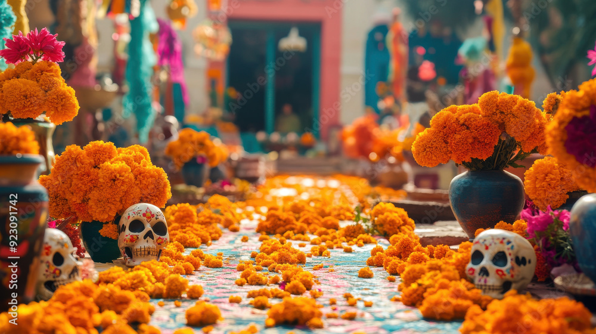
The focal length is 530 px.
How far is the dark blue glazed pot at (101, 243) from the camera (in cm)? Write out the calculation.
Edge pixels: (85, 221), (111, 262)
Physical span ≈ 33.3 cm
Apparent span = √((111 − 85)² + (262 − 221)²) = 49 px
Distance = focal length × physical span / apparent span = 530 × 33.3 / 49 = 360.2 cm
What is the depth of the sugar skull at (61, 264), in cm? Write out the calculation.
Edge pixels: (56, 228), (47, 300)
Physical span ≈ 37.0 cm
Apparent span = √((56 − 47)² + (300 − 228)²) = 73 px
Distance = focal length × physical span / apparent span = 530 × 37.0 / 73 = 268.6 cm
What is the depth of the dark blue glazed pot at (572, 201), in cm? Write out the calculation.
Edge pixels: (557, 209), (587, 192)
Physical span ≈ 22.6 cm
Apparent span = √((587 − 557)² + (209 − 192)²) = 34 px
Distance = focal length × physical span / apparent span = 530 × 22.6 / 34 = 352.3 cm
